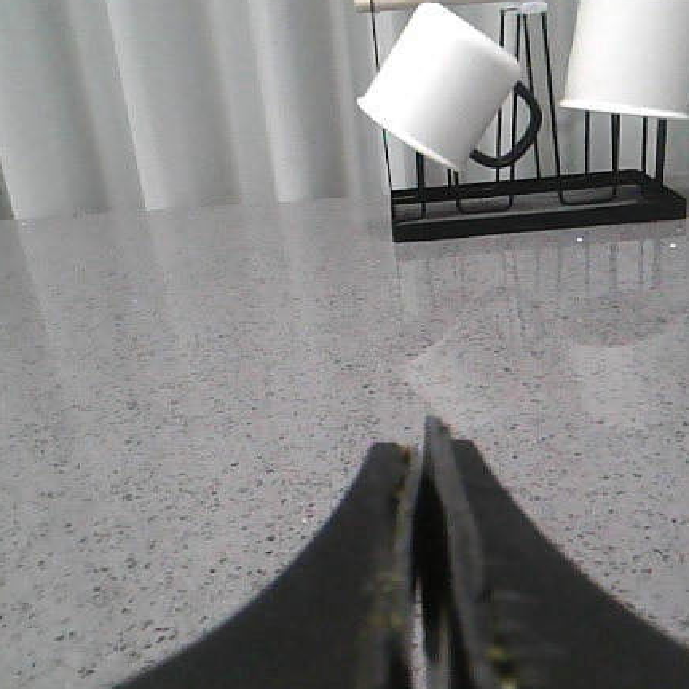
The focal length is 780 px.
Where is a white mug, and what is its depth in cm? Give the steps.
Location: (444, 80)
Edge pixels: (423, 152), (495, 44)
Span in the image = sqrt((495 - 423)**2 + (152 - 44)**2) = 130 px
Actual span ~ 8.6 cm
Depth = focal length * actual span / span in the image = 780 * 8.6 / 130 = 51.6 cm
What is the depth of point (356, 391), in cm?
37.0
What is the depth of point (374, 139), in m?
0.78
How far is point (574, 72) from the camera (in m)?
0.56
